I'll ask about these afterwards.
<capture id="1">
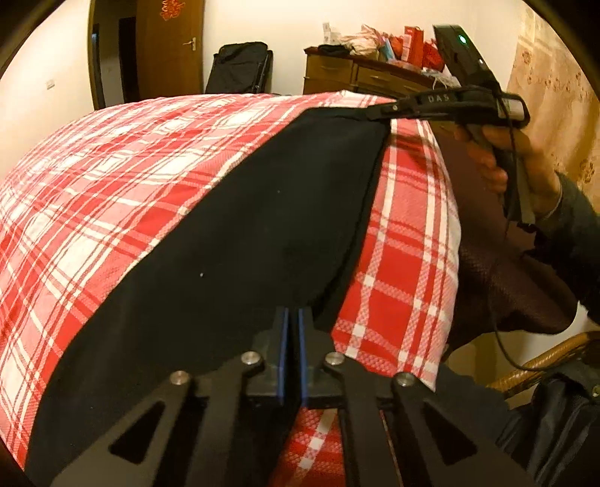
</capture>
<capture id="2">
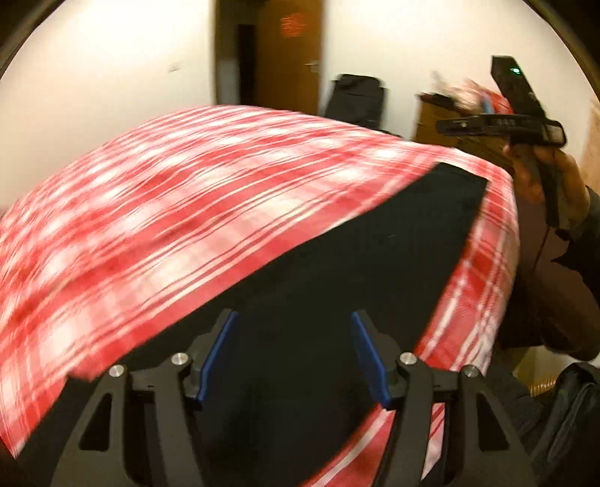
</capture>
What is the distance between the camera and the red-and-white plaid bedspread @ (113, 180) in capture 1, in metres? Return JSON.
{"estimate_m": 0.234}
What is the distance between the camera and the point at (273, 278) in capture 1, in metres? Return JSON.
{"estimate_m": 0.138}
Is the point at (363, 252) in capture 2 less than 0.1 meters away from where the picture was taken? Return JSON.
{"estimate": false}
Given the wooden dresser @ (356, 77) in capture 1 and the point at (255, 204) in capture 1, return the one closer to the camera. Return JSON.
{"estimate": "point at (255, 204) in capture 1"}
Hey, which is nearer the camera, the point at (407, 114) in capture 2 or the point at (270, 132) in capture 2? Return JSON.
{"estimate": "point at (270, 132) in capture 2"}
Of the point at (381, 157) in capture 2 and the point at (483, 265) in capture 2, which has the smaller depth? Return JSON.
{"estimate": "point at (483, 265) in capture 2"}
